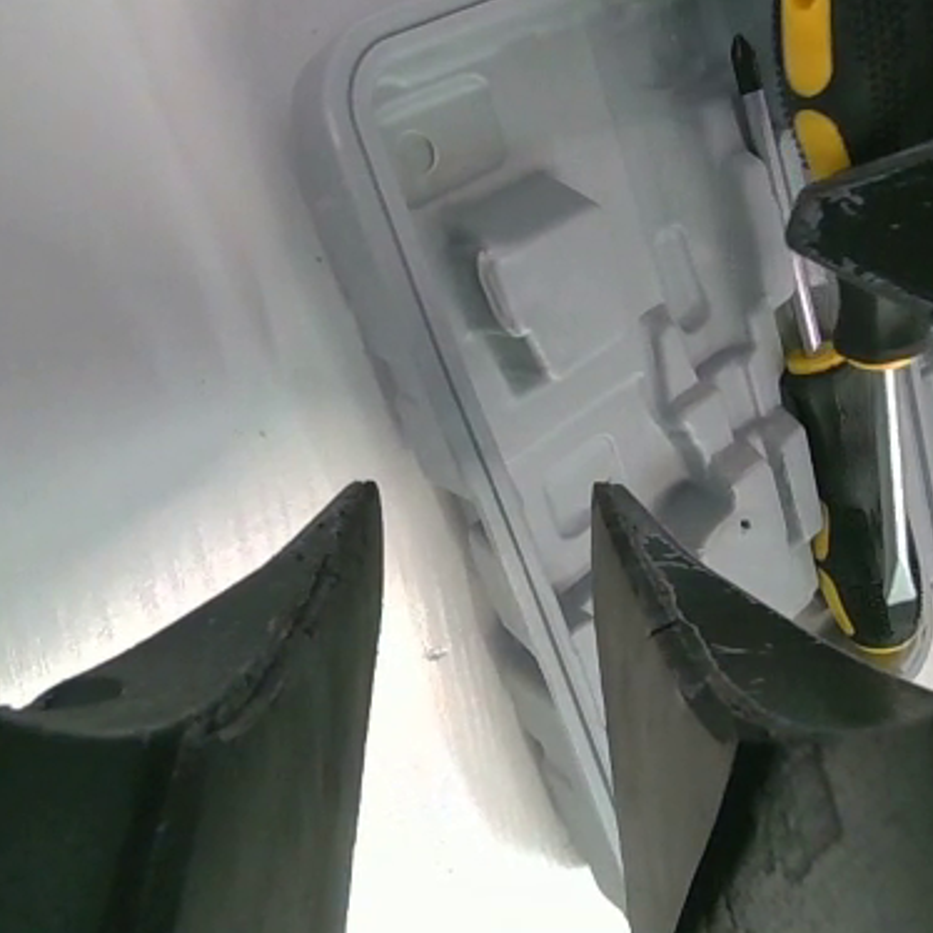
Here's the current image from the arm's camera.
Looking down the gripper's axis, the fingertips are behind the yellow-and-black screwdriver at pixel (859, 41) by 58 millimeters.
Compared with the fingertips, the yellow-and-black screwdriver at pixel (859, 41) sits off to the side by 59 millimeters to the right.
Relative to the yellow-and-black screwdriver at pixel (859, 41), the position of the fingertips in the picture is lower.
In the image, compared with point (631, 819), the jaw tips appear higher.
